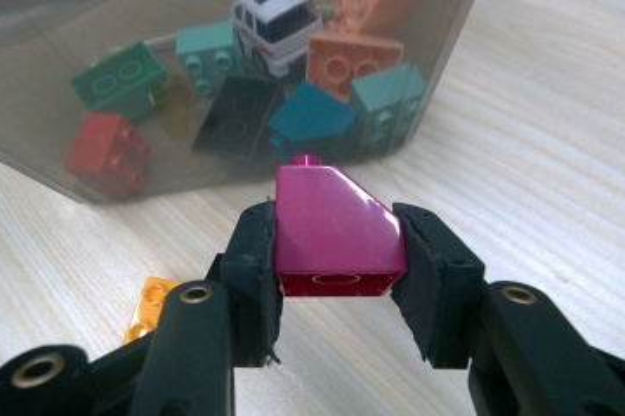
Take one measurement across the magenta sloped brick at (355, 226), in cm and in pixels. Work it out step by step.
Physical size: about 3.0 cm
Endpoints: (276, 226), (401, 226)
Size in the image = 401 - 276 = 125 px
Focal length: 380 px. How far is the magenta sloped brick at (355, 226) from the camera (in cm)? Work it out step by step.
Depth = focal length * physical size / size in the image = 380 * 3.0 / 125 = 9.1 cm
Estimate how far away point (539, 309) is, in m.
0.06
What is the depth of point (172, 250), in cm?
18.9
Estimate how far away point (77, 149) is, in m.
0.15
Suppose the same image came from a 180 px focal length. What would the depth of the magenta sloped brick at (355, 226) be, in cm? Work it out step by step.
Depth = focal length * physical size / size in the image = 180 * 3.0 / 125 = 4.3 cm
